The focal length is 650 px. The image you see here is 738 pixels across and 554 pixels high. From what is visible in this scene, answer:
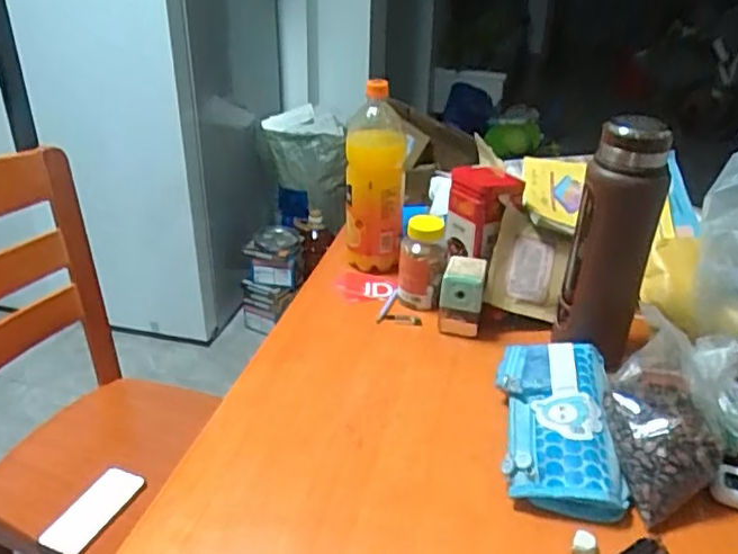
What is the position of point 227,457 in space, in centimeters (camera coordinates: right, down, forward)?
(-14.6, 18.6, 66.8)

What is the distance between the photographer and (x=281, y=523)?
1.924ft

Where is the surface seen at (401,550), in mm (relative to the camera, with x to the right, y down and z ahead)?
(28, 238, 564)

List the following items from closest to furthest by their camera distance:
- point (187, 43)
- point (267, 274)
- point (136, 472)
point (136, 472), point (187, 43), point (267, 274)

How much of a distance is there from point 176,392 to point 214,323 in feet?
2.637

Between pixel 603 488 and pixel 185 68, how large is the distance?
5.284 feet

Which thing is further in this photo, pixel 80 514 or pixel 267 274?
pixel 267 274

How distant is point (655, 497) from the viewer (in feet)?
1.932

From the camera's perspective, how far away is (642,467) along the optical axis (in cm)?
60.6

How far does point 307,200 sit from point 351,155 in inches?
50.83

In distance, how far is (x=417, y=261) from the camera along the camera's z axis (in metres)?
0.881

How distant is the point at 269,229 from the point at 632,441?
1599 millimetres

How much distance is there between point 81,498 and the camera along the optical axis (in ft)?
3.366

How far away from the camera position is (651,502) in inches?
23.19

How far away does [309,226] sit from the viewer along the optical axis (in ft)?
6.977

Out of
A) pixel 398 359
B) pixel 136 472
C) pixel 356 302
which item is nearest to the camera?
pixel 398 359

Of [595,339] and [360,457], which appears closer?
[360,457]

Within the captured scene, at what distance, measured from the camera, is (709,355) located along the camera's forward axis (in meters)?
0.660

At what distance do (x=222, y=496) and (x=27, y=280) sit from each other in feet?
2.515

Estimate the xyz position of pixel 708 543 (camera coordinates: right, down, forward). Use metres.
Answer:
(0.305, 0.239, 0.579)

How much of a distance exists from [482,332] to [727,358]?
0.288m

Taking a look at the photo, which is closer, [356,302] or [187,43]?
[356,302]

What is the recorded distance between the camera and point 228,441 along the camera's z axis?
686 mm
